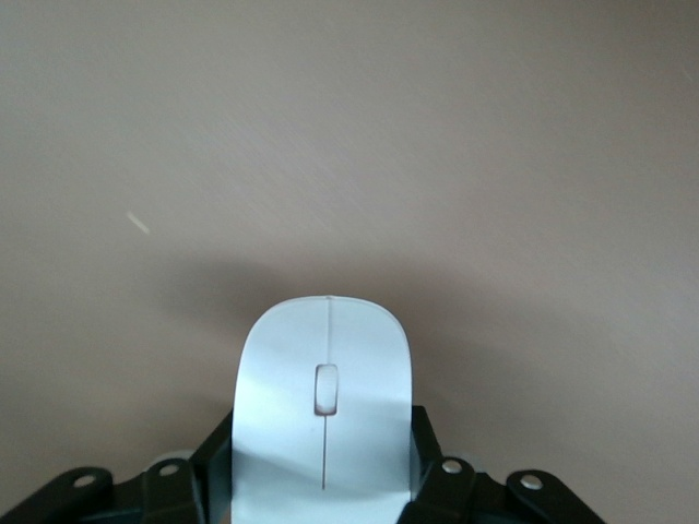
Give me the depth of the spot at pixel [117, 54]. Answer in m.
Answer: Relative to the camera, the spot at pixel [117, 54] sits at a depth of 0.183 m.
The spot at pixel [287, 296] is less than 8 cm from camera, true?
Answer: no
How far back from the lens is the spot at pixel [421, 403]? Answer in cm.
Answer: The camera is separated from the spot at pixel [421, 403] by 20.2 cm.
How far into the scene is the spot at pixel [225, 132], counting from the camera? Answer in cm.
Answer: The depth of the spot at pixel [225, 132] is 18.8 cm.
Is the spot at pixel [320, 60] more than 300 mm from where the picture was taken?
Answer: no
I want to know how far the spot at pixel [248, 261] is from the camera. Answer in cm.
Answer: In camera coordinates, the spot at pixel [248, 261] has a depth of 19.3 cm.
